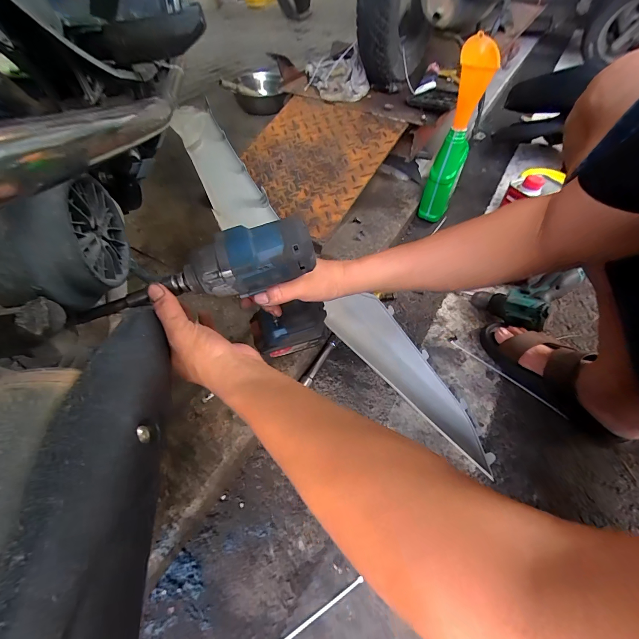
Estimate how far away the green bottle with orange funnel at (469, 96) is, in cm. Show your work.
Opposite edges: (487, 34), (436, 222)
Real span ≈ 46.7 cm
Span in pixels = √((487 − 436)² + (222 − 34)²) = 195 px
Focal length ≈ 310 px
Depth = focal length × real span / span in pixels = 310 × 46.7 / 195 = 74.2 cm
